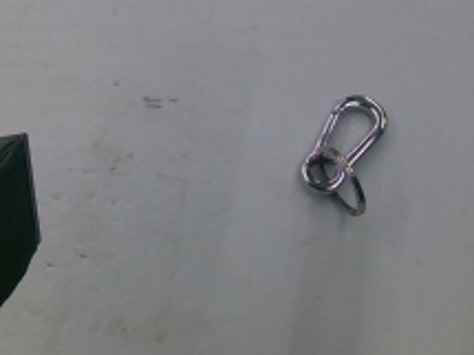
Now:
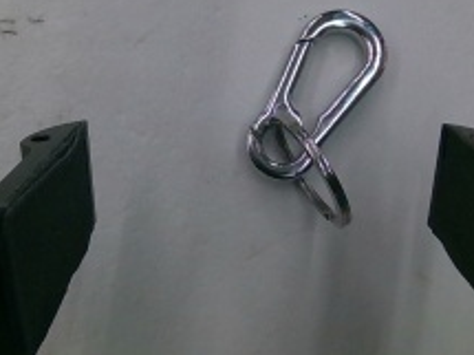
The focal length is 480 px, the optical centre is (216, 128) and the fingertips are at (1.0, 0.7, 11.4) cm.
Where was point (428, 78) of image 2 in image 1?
[415, 137]
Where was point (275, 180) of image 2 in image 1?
[319, 194]
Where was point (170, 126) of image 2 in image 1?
[253, 162]
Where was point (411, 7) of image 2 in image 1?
[402, 95]
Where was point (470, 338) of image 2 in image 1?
[458, 308]
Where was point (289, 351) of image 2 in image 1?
[331, 310]
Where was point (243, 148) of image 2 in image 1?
[298, 176]
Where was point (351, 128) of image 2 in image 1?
[365, 166]
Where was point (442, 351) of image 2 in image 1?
[438, 316]
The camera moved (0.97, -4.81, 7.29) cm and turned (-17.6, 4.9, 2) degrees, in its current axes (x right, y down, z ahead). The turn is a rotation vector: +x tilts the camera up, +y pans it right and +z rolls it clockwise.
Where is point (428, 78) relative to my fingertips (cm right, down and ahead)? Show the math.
Same point in image 1: (415, 137)
Lens distortion: small
Without the rotation = (415, 137) rotated by (17.6, -4.9, -2) degrees = (373, -19)
Shift in y = -19 - 78 = -97 px
Pixels from centre = -19 - 128 = -147 px
Depth = (focal length * move down - pixels from centre * move ahead) / shift = (480 * (-4.81) - (-147) * 7.29) / (-97) = (-2308.8 - (-1071.63)) / (-97) = -1237.17 / (-97) = 12.8 cm
Right of the camera = (x - centre x) * depth / focal length = (428 - 216) * 12.8 / 480 = 5.7 cm
Down from the camera = (y - centre y) * depth / focal length = (78 - 128) * 12.8 / 480 = -1.3 cm
From the fingertips = (right, down, depth) - fingertips = (5.7, -1.3, 12.8) - (1.0, 0.7, 11.4) = (4.7, -2.0, 1.4) cm
If I closed now, would that point be between the fingertips? no
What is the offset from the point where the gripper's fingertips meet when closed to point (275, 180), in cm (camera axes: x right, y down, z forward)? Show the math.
Same point in image 1: (319, 194)
Lens distortion: small
Without the rotation = (319, 194) rotated by (17.6, -4.9, -2) degrees = (277, 42)
Shift in y = 42 - 180 = -138 px
Pixels from centre = 42 - 128 = -86 px
Depth = (focal length * move down - pixels from centre * move ahead) / shift = (480 * (-4.81) - (-86) * 7.29) / (-138) = (-2308.8 - (-626.94)) / (-138) = -1681.86 / (-138) = 12.2 cm
Right of the camera = (x - centre x) * depth / focal length = (275 - 216) * 12.2 / 480 = 1.5 cm
Down from the camera = (y - centre y) * depth / focal length = (180 - 128) * 12.2 / 480 = 1.3 cm
From the fingertips = (right, down, depth) - fingertips = (1.5, 1.3, 12.2) - (1.0, 0.7, 11.4) = (0.5, 0.6, 0.8) cm
If I closed now, would that point be between the fingertips? maybe
